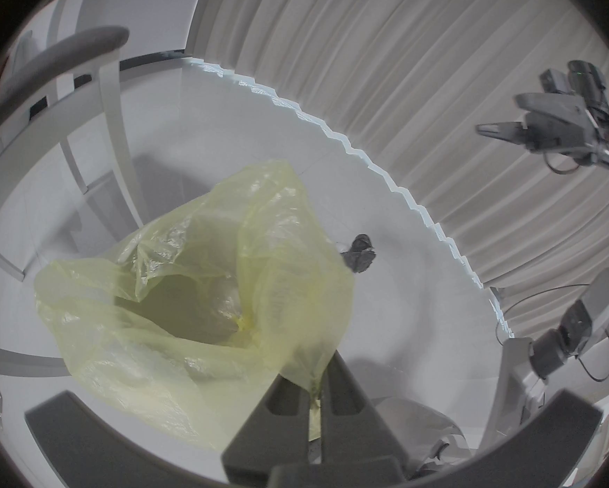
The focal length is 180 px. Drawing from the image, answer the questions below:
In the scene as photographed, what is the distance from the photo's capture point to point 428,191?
1031mm

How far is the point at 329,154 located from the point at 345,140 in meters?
0.298

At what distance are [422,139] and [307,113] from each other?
76.8 centimetres

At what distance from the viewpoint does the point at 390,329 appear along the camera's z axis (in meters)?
0.568

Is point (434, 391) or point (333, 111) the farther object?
point (333, 111)

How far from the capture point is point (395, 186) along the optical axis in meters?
1.131

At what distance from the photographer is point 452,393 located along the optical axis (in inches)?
21.17

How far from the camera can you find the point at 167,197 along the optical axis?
454 mm

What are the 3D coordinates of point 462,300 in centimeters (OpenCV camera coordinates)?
(105.1, 37.0, 91.7)

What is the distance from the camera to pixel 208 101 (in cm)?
77.3

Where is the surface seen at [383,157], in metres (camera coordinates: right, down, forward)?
(0.514, -0.570, 1.062)

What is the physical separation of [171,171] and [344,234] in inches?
25.95

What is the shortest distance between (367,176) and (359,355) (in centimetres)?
96.1

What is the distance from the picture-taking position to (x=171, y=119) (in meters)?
0.602

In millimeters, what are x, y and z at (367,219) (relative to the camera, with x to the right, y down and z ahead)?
(292, -113, 808)

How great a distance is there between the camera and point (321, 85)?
0.922 m

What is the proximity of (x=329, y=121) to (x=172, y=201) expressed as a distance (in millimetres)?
1094

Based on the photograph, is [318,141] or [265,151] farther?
[318,141]

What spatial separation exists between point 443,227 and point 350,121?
98.9cm

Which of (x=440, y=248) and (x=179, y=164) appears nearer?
(x=179, y=164)

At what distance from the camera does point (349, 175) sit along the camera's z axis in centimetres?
93.7

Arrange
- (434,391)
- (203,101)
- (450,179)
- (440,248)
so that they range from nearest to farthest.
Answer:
(434,391), (203,101), (450,179), (440,248)

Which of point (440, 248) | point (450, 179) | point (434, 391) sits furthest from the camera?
point (440, 248)
